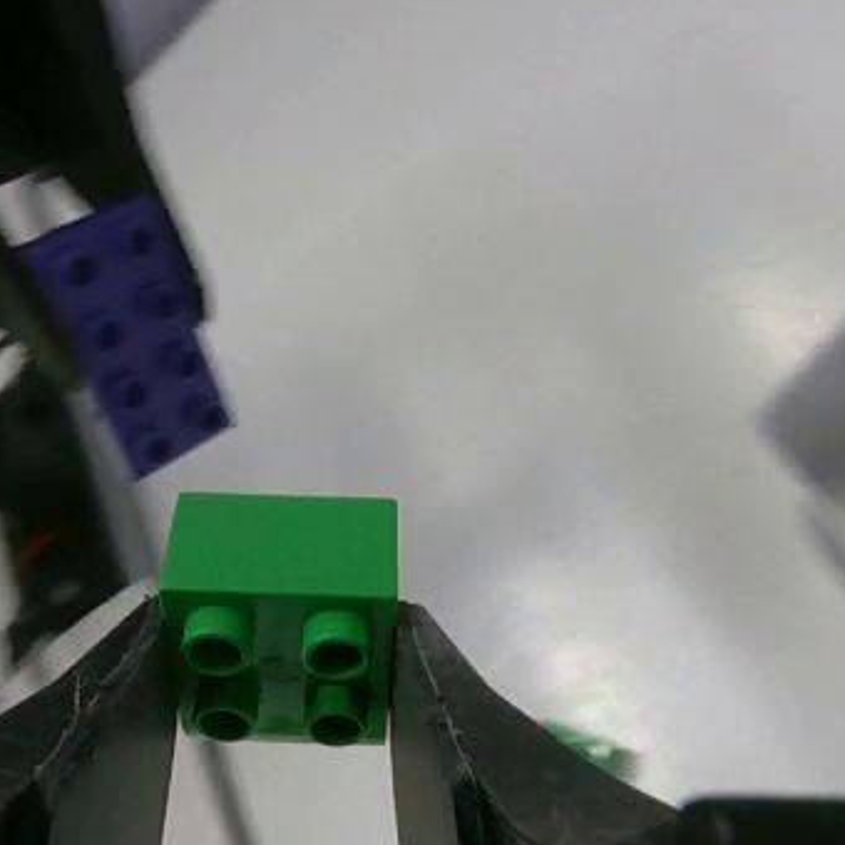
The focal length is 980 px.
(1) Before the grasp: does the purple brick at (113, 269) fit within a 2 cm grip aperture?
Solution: No
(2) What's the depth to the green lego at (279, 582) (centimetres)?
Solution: Approximately 12.7 cm
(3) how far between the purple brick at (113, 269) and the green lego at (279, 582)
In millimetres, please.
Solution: Approximately 124 mm
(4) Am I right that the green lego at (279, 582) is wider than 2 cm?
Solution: Yes
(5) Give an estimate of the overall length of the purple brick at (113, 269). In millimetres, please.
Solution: Approximately 61 mm
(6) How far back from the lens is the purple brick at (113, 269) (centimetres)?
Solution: Approximately 22.5 cm
